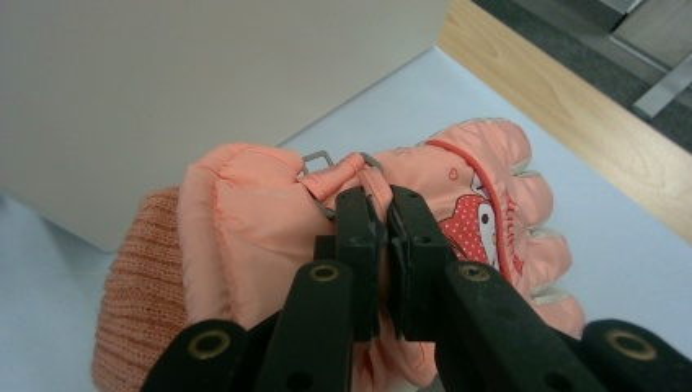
3D distance between the point at (185,131) and the point at (152,129):
1.7 cm
depth of the point at (126,30):
12.8 cm
closer to viewer the point at (128,46) vs the point at (588,240):
the point at (128,46)
the point at (92,106) depth estimate:
13.7 cm
farther from lens, the point at (456,100) or the point at (152,129):
the point at (456,100)
